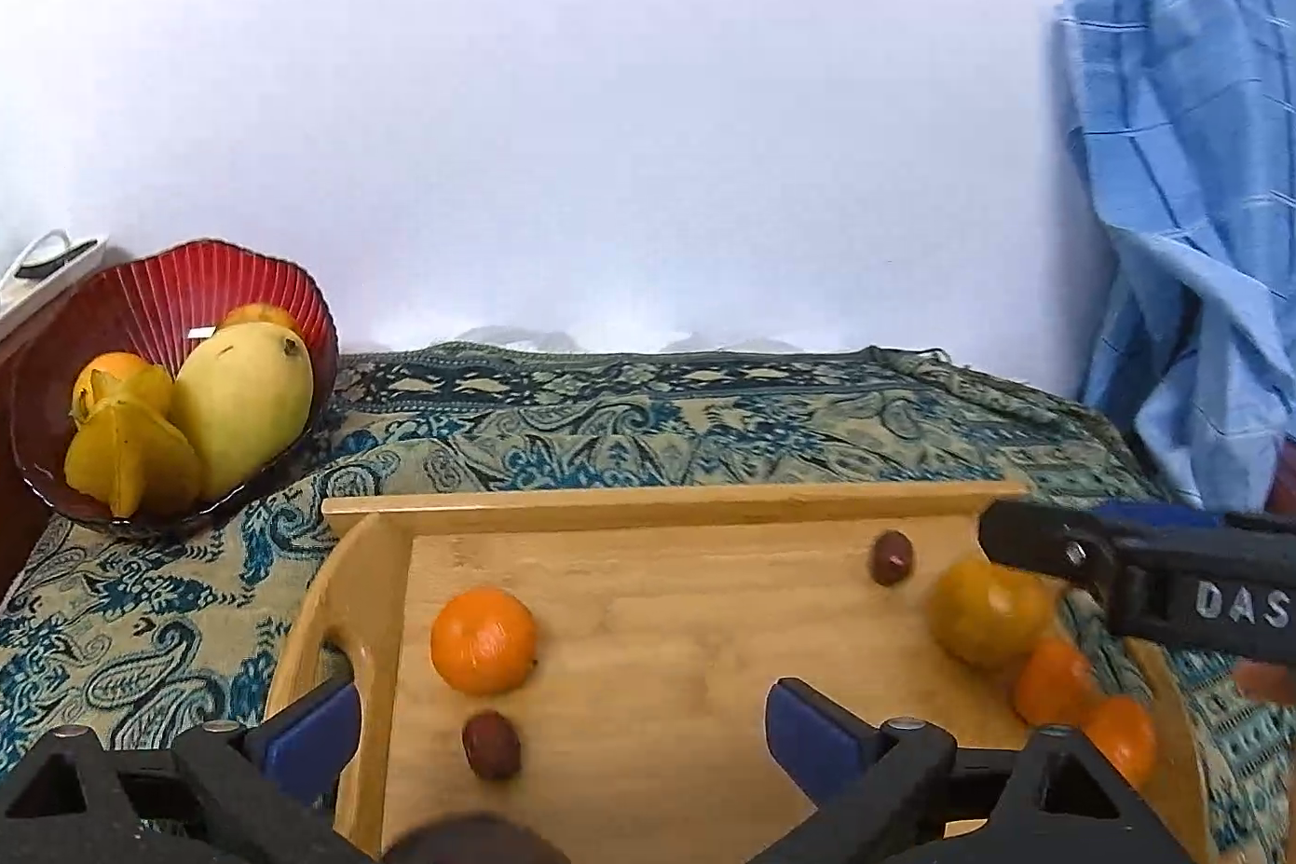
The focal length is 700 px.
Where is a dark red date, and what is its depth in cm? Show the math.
Position in the image: (490, 746)
Endpoints: (465, 754), (520, 740)
Size in the image = √((520 − 465)² + (754 − 740)²) = 57 px
Physical size ≈ 1.9 cm
Distance from the camera = focal length × physical size / size in the image = 700 × 1.9 / 57 = 23.3 cm
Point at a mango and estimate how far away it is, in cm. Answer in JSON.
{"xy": [245, 404], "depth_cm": 33.1}
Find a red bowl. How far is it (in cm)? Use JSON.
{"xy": [197, 294], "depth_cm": 41.7}
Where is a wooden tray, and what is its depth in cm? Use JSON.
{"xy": [664, 498], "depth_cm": 32.9}
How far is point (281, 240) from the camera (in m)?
0.523
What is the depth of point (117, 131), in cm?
43.7
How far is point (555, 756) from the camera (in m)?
0.241
